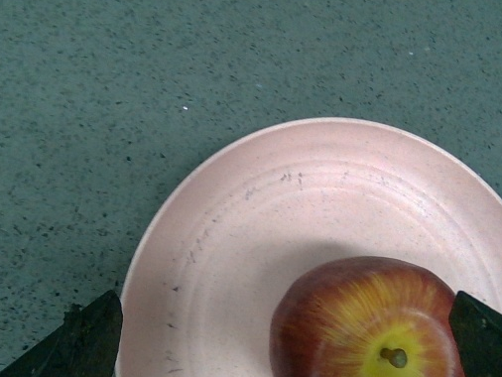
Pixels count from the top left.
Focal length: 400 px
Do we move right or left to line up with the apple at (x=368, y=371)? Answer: right
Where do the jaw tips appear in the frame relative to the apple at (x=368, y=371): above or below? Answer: above
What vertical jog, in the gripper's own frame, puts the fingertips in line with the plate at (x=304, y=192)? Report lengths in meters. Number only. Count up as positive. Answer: -0.02
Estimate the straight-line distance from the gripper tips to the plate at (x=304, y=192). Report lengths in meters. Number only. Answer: 0.12
